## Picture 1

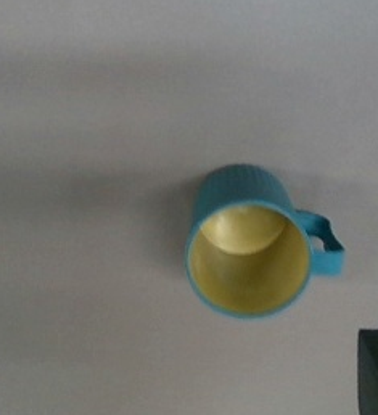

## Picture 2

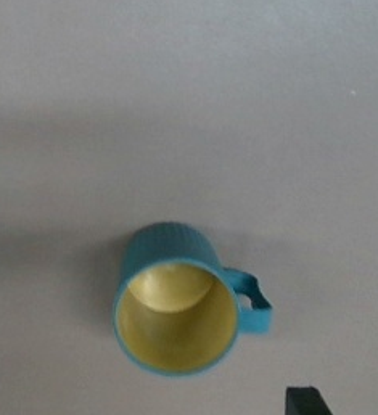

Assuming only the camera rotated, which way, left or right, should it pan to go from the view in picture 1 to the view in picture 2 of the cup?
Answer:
Right.
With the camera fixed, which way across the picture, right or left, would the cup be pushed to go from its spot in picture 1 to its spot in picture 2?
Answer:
Left.
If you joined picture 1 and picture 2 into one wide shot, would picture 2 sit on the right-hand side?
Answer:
Yes.
